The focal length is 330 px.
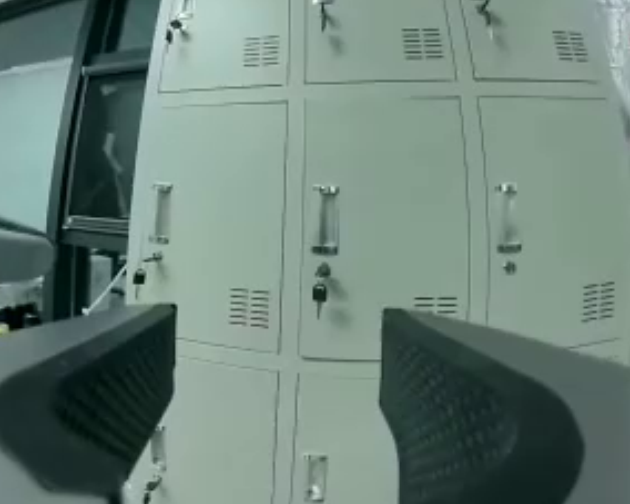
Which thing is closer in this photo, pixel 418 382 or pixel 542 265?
pixel 418 382

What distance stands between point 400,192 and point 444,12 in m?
0.336

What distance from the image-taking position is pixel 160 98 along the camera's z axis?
535mm

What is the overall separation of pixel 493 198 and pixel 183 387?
600 millimetres

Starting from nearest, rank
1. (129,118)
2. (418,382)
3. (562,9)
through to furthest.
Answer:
(418,382) < (562,9) < (129,118)

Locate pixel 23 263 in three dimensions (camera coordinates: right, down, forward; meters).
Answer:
(-0.165, 0.018, 0.156)

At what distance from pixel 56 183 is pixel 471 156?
65.38 inches

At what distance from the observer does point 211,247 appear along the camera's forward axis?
548 mm

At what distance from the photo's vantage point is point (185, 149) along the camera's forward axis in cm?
53.8

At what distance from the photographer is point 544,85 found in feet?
1.556

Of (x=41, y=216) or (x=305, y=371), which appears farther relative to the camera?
(x=41, y=216)

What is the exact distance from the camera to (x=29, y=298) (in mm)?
1410

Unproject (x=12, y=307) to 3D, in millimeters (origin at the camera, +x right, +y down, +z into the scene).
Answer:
(-1460, 383, 1334)

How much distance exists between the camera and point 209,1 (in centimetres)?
50.8

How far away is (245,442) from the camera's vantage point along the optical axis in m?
0.574

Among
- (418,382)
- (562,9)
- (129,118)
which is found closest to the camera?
(418,382)

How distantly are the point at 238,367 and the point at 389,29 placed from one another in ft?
2.058

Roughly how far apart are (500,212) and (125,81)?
1661mm

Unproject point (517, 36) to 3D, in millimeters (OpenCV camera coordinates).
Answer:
(376, -349, 468)

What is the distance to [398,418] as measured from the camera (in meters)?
0.103

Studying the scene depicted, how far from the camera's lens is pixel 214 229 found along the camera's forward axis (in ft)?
1.788

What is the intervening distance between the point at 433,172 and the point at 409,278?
167 mm
